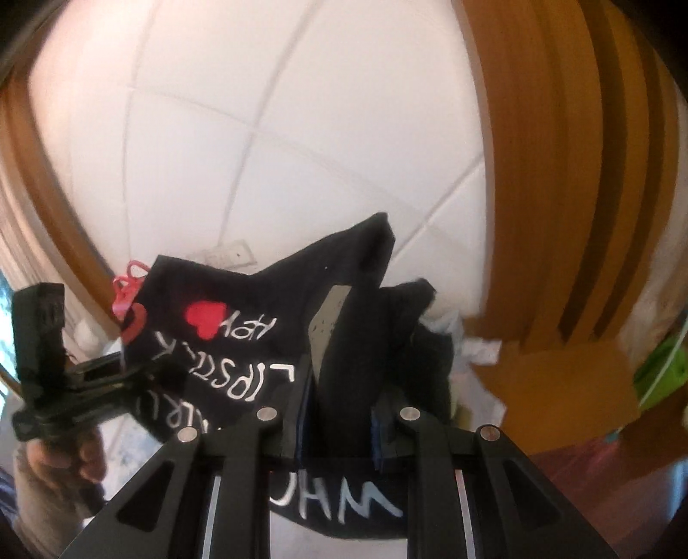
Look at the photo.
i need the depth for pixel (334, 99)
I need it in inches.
~15.9 in
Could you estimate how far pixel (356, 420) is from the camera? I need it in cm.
~8.1 cm
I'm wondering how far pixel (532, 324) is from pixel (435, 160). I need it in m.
~0.443 m
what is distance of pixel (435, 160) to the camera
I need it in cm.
~45.8 cm
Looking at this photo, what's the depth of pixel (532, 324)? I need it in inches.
~20.3 in
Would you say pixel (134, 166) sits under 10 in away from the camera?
no
